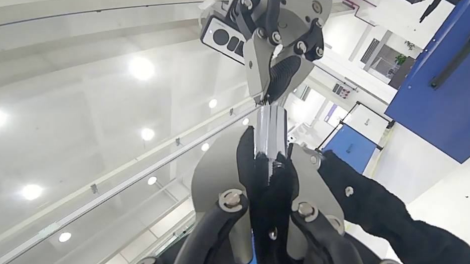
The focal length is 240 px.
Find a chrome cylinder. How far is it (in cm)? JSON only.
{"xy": [270, 131], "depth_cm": 12.7}
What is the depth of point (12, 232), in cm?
315.9
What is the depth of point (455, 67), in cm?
51.3
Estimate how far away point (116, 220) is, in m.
4.87
